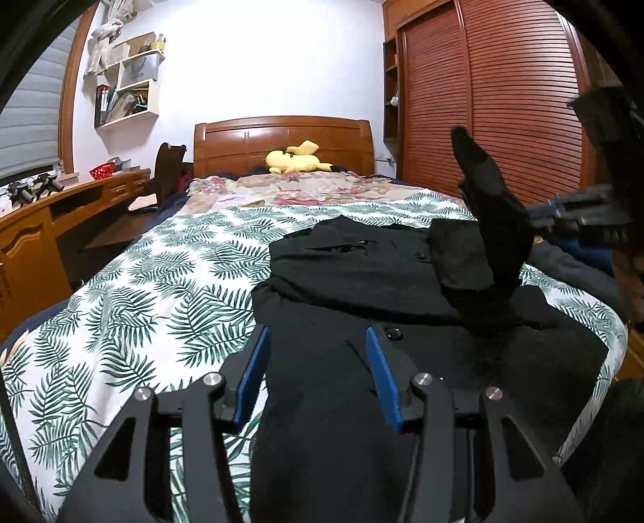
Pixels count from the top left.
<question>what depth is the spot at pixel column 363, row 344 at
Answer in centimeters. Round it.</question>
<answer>27cm</answer>
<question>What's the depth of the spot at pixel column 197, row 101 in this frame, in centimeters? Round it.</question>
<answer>149cm</answer>
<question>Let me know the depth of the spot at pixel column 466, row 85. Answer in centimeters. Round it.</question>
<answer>89cm</answer>
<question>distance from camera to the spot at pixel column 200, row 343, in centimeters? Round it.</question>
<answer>28cm</answer>
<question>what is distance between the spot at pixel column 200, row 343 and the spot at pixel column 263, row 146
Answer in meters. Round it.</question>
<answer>1.78m</answer>
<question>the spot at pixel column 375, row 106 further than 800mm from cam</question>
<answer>yes</answer>
